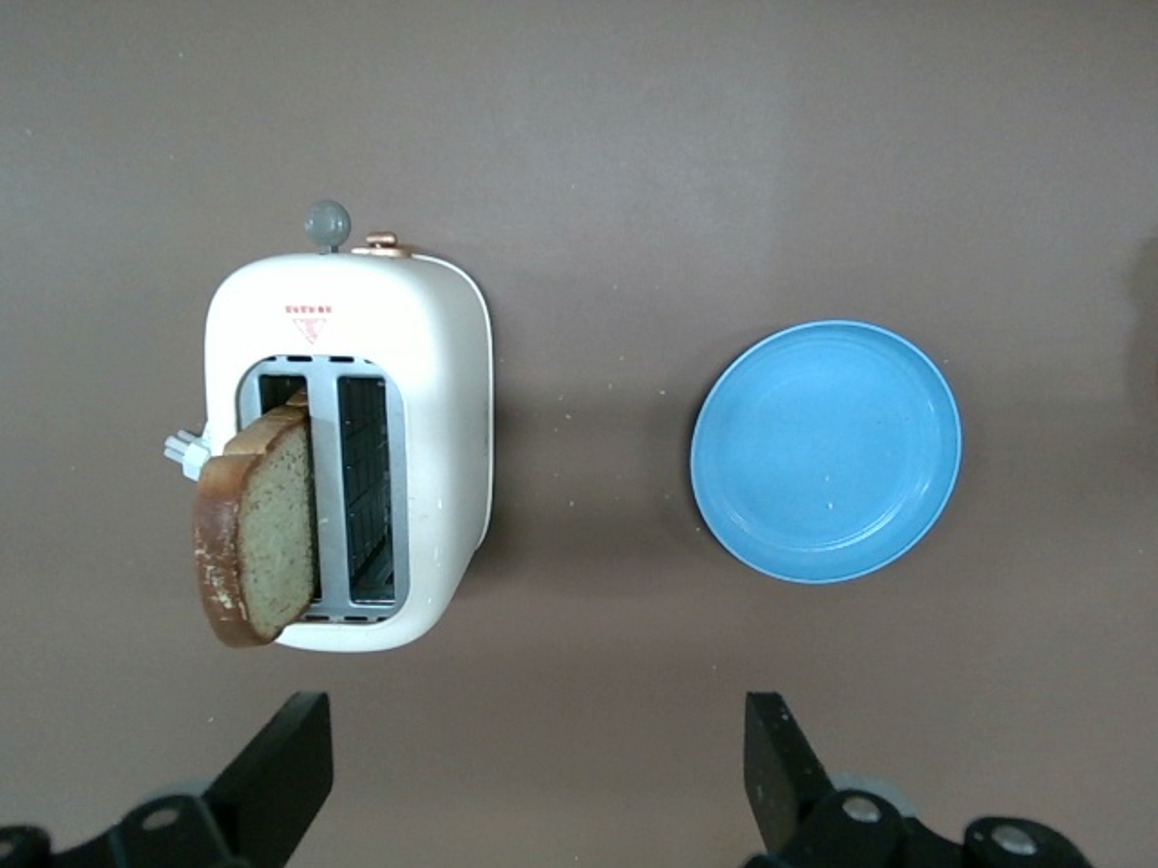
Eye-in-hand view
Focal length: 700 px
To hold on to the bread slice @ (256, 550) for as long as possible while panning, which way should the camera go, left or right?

Left

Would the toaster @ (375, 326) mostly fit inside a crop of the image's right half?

No

